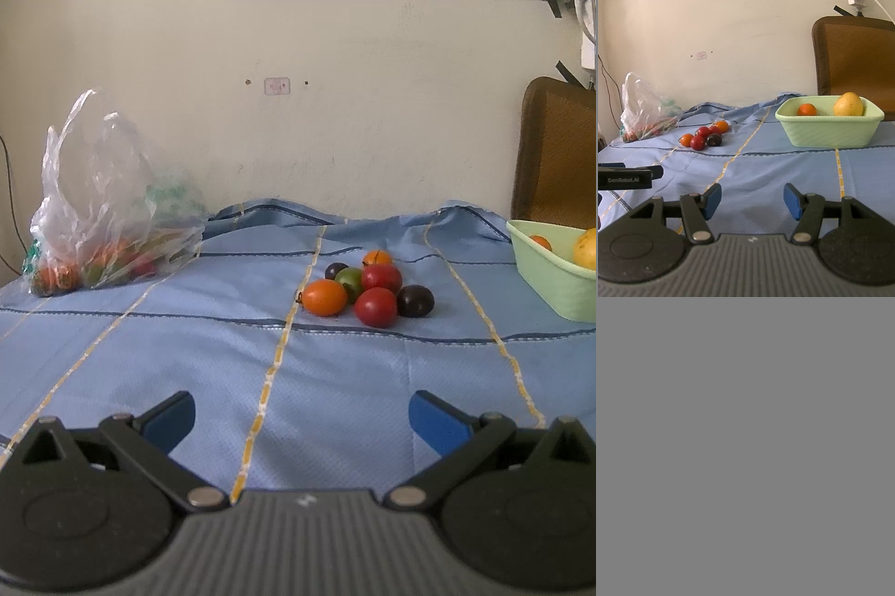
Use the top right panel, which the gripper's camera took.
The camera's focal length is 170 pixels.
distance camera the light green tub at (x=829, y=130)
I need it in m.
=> The camera is 0.213 metres from the light green tub at (x=829, y=130).
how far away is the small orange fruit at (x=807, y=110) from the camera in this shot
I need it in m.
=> Estimated at 0.319 metres.
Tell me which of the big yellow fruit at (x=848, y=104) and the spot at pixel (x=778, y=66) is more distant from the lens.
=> The spot at pixel (x=778, y=66) lies farther out.
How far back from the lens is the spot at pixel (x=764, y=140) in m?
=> 0.300 metres from the camera.
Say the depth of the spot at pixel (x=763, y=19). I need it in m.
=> Maybe 0.374 metres.
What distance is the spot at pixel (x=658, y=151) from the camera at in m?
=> It's about 0.351 metres away.
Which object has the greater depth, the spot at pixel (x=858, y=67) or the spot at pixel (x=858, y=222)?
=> The more distant is the spot at pixel (x=858, y=67).
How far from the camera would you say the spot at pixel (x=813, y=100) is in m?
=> Approximately 0.343 metres.
